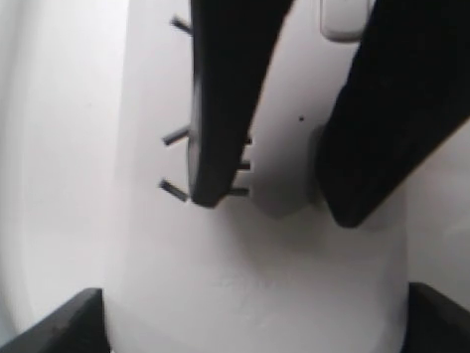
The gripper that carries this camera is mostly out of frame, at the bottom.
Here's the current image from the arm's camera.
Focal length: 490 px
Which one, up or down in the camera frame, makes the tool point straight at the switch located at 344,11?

up

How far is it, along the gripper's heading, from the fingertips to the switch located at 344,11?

0.027 meters

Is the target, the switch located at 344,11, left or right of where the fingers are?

right

